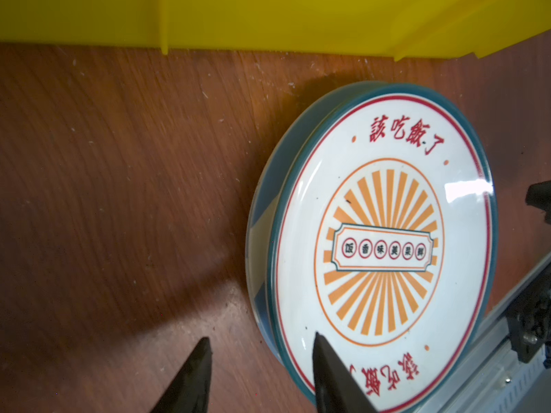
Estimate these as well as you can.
Could you estimate how far the surface at [82, 137] is from the camera?
[1] 105 mm [2] 57 mm [3] 31 mm [4] 17 mm
[1] 105 mm
What depth would a depth sensor at the camera report for the table near [82, 214]?
[1] 105 mm [2] 43 mm [3] 27 mm [4] 67 mm
[1] 105 mm
Checking: how far is the surface at [312, 283] from my camera right now?
[1] 231 mm [2] 145 mm
[2] 145 mm
